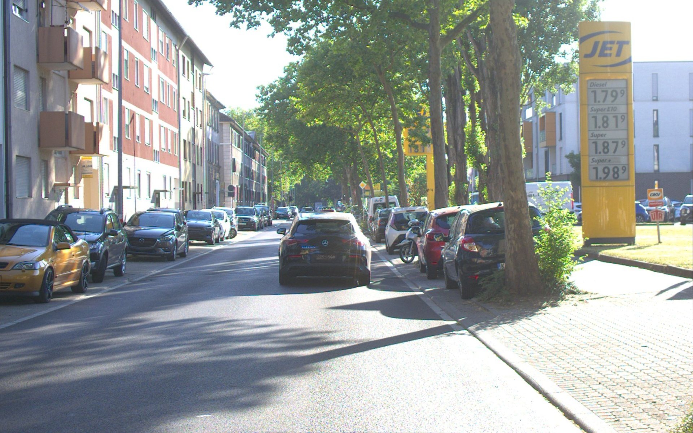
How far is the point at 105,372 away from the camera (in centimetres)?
1138

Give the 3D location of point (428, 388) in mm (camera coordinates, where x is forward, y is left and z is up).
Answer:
(10319, -709, -1465)

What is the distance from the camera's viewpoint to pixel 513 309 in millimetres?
17523

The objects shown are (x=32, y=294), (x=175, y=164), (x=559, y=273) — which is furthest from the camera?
(x=175, y=164)

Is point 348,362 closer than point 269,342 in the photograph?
Yes

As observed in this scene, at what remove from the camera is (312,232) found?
23234 millimetres

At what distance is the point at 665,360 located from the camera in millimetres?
11442

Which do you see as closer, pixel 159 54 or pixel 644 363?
pixel 644 363

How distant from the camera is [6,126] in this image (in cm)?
3450

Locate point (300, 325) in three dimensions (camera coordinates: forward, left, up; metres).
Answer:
(15.76, 0.56, -1.43)

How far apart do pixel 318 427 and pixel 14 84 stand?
95.1 feet

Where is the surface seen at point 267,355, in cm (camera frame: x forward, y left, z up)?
(1269, 79, -146)

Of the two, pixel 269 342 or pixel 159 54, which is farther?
pixel 159 54

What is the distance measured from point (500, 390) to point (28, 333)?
742 cm

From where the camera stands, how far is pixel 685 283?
67.6ft

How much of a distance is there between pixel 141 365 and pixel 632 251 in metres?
19.1

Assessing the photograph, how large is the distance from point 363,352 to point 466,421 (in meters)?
4.13

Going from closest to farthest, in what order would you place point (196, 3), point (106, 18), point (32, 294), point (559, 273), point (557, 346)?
point (557, 346) → point (559, 273) → point (32, 294) → point (196, 3) → point (106, 18)

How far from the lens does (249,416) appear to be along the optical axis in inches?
347

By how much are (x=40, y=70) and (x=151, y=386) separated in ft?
98.5

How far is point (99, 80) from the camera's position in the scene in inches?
1799

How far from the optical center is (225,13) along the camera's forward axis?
32664 mm

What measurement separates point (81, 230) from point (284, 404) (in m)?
14.4
